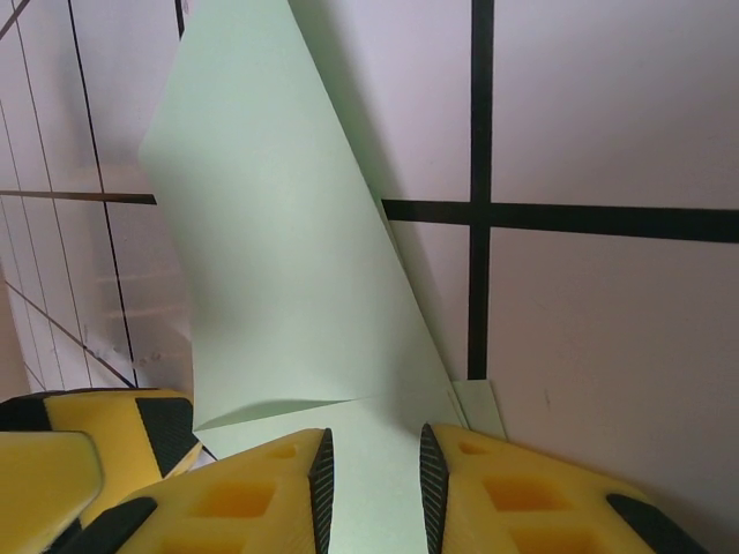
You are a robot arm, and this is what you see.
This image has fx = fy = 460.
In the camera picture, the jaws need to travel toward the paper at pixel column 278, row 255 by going up.
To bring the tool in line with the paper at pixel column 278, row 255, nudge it left.
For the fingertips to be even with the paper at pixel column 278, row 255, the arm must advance 0.04 m.
